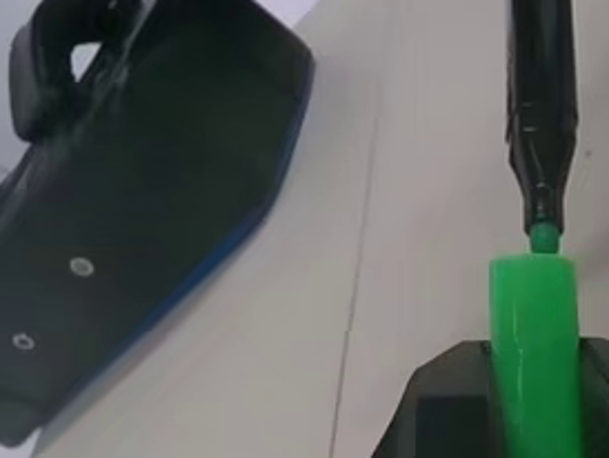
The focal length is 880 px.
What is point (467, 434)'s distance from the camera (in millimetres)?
73

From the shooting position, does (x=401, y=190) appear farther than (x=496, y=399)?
Yes

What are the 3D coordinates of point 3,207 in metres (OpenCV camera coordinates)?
(-0.187, -0.011, 0.594)

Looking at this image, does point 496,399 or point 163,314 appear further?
point 163,314

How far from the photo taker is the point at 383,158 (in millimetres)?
421

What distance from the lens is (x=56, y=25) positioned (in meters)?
0.585

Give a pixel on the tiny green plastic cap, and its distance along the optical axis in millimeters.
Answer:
(534, 396), 87 millimeters

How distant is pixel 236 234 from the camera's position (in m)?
0.530

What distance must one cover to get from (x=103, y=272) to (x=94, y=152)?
90mm

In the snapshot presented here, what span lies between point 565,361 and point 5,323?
56.7cm

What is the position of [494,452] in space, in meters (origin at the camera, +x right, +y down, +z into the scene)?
(0.016, 0.019, 0.071)

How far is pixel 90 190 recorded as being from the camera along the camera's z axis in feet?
1.714

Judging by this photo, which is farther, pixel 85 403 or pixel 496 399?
pixel 85 403

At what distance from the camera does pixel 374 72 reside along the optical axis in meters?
0.509

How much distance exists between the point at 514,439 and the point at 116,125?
0.439m

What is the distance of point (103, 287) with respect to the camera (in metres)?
0.573

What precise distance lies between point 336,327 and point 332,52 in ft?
1.007

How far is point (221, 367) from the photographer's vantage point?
1.471 feet
